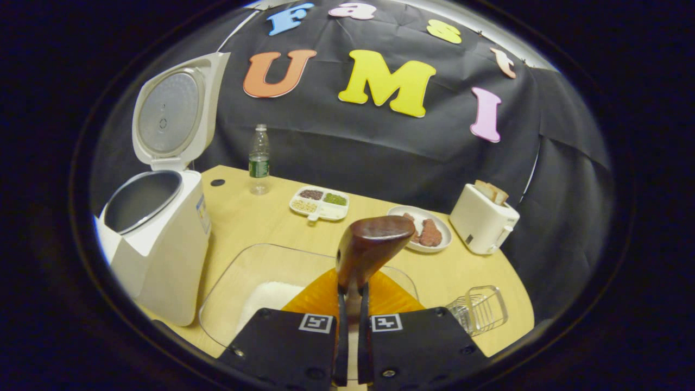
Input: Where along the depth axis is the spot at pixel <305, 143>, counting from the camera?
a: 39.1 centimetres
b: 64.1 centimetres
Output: b
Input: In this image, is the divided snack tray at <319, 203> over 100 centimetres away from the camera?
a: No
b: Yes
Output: a
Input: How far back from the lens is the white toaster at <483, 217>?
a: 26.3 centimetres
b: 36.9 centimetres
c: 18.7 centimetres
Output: b
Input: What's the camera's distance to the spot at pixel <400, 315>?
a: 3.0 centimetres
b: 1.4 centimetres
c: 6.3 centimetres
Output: c
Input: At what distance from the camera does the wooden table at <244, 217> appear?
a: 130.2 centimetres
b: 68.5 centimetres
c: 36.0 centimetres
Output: c
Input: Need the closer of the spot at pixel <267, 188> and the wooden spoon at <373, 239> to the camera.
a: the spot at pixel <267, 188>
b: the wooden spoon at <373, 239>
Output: b
